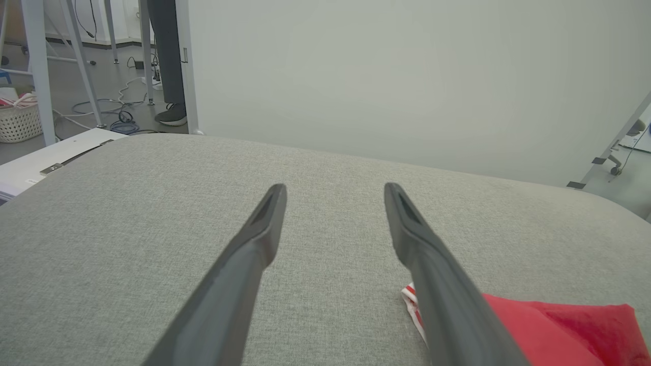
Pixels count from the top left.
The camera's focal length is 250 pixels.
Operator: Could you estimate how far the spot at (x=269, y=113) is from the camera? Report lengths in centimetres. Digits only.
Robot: 67
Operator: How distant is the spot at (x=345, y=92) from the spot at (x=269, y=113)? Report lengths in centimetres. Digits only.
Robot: 21
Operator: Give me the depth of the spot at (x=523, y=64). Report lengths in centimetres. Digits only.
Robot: 57
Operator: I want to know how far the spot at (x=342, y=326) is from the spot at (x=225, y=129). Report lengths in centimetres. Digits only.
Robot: 64
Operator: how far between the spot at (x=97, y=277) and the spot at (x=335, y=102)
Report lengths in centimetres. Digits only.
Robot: 57
